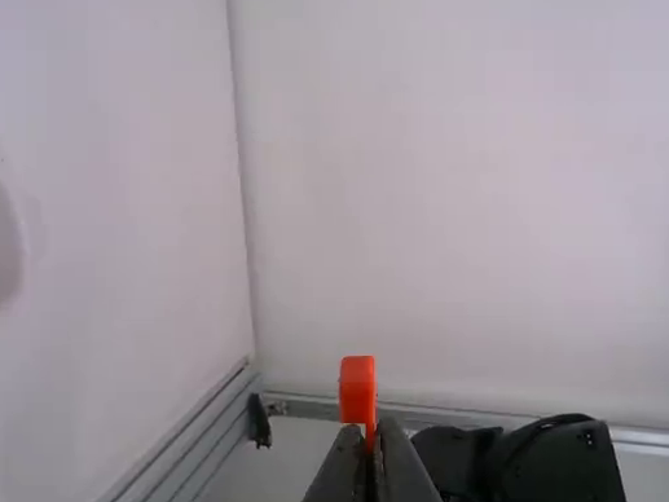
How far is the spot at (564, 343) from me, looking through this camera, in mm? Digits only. 873
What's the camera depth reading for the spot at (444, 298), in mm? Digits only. 915
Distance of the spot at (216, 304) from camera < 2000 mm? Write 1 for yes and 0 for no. 1
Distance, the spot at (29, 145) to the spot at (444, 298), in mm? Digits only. 668
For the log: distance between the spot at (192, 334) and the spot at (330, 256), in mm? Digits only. 288
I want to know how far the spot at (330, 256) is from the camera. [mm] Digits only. 957
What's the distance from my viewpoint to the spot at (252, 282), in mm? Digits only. 1015
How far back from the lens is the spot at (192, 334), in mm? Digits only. 817
